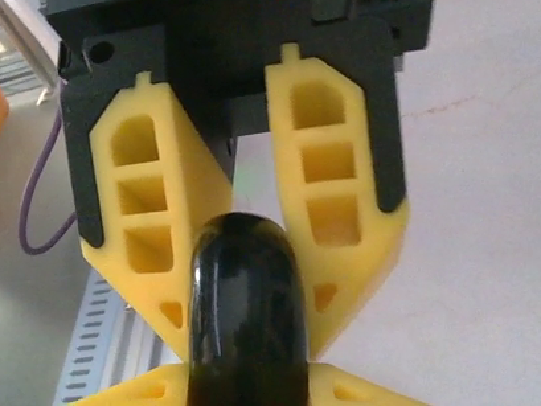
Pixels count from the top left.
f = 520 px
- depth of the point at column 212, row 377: 7.9 cm.
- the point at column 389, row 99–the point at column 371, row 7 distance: 3.9 cm.
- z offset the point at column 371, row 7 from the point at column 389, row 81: 2.7 cm.
